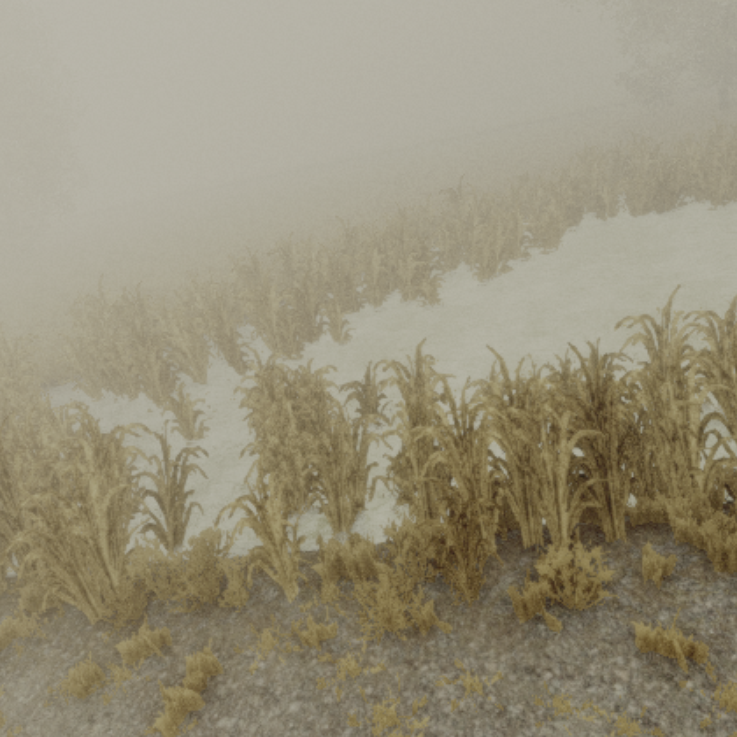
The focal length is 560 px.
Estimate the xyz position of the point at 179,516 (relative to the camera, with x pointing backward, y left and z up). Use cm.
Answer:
(-744, 245, -190)

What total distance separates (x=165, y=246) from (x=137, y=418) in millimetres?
19356

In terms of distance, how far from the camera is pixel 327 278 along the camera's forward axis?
44.0 feet

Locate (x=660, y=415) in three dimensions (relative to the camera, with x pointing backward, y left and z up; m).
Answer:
(-6.02, -3.13, -0.48)

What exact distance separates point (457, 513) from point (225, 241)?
75.2 ft

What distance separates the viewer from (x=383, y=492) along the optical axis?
27.3 ft

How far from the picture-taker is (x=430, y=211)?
58.8ft

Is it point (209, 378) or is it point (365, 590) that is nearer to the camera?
point (365, 590)

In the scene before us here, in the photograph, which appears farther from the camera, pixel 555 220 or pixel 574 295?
pixel 555 220

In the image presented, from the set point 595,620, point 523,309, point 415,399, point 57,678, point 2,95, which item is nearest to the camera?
point 595,620

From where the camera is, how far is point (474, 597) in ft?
17.6

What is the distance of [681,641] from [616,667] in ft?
1.74

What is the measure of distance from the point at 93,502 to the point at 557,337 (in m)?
9.20

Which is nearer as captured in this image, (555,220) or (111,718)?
(111,718)

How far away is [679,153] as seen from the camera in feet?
56.7

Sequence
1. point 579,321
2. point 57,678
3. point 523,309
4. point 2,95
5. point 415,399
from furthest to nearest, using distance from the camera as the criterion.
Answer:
1. point 2,95
2. point 523,309
3. point 579,321
4. point 415,399
5. point 57,678

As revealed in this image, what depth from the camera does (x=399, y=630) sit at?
5.25 metres

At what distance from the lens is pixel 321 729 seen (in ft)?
15.1

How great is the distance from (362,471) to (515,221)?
9.97m

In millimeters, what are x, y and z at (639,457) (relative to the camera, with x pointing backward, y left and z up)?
(-5657, -2714, -865)

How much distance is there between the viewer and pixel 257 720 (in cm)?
479

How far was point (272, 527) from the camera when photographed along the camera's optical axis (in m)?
5.46
